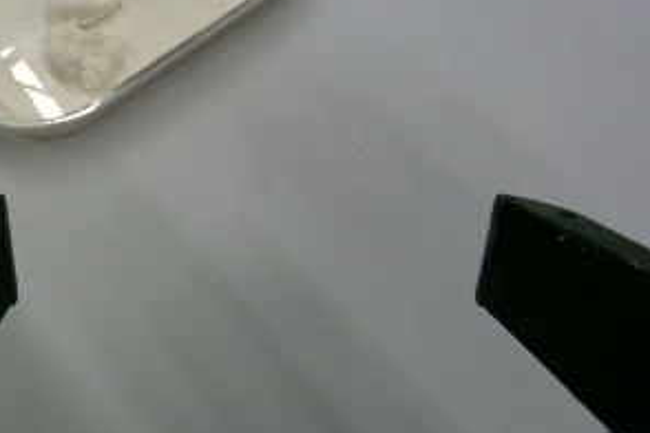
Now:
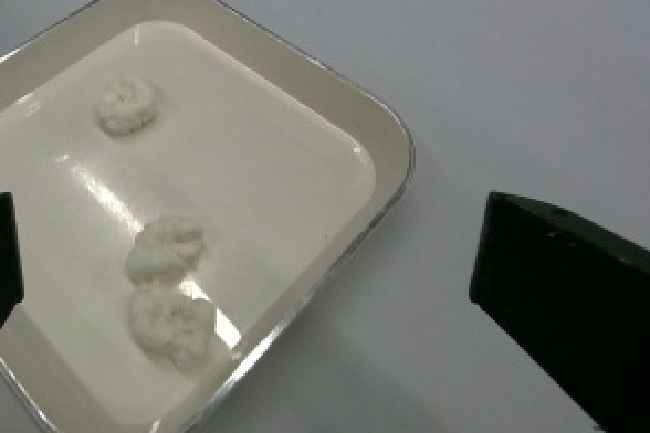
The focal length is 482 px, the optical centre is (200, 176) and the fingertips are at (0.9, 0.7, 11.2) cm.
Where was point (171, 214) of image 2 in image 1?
out of view
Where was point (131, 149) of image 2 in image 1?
out of view
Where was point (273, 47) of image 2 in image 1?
out of view
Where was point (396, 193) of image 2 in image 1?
out of view
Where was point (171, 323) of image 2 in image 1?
[81, 47]
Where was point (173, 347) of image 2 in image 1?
[81, 66]
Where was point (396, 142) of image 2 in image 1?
out of view
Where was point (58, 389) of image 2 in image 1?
out of view
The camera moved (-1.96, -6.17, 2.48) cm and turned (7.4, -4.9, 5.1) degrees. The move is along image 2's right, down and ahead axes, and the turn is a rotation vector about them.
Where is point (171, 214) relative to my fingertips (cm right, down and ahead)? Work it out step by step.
Same point in image 1: out of view, so can't triangulate
Depth ≈ 17.0 cm
Right of the camera = (x - centre x) · depth / focal length = (171 - 200) · 17.0 / 482 = -1.0 cm
Down from the camera = (y - centre y) · depth / focal length = (214 - 176) · 17.0 / 482 = 1.3 cm
From the fingertips = (right, down, depth) - fingertips = (-1.0, 1.3, 17.0) - (0.9, 0.7, 11.2) = (-1.9, 0.6, 5.8) cm
Between the fingers? no
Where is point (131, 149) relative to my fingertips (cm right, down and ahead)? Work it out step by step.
Same point in image 1: out of view, so can't triangulate
Depth ≈ 18.7 cm
Right of the camera = (x - centre x) · depth / focal length = (131 - 200) · 18.7 / 482 = -2.7 cm
Down from the camera = (y - centre y) · depth / focal length = (149 - 176) · 18.7 / 482 = -1.0 cm
From the fingertips = (right, down, depth) - fingertips = (-2.7, -1.0, 18.7) - (0.9, 0.7, 11.2) = (-3.6, -1.7, 7.5) cm
Between the fingers? no
